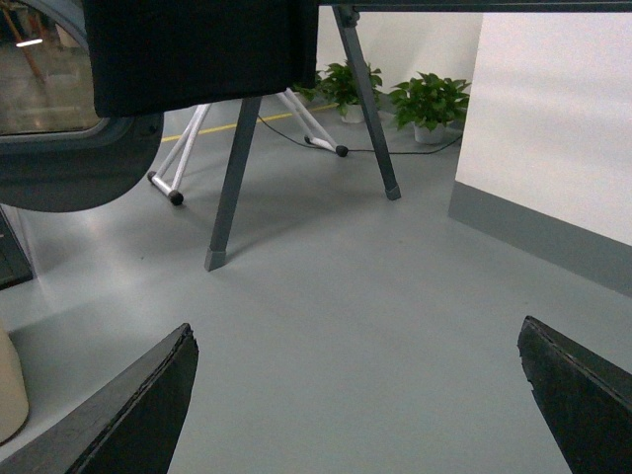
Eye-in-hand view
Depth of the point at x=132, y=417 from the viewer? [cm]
7.1 centimeters
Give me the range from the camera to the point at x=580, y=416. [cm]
8.0 centimeters
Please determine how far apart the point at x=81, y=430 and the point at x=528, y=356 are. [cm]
9.8 centimeters
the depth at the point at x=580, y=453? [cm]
8.0 centimeters
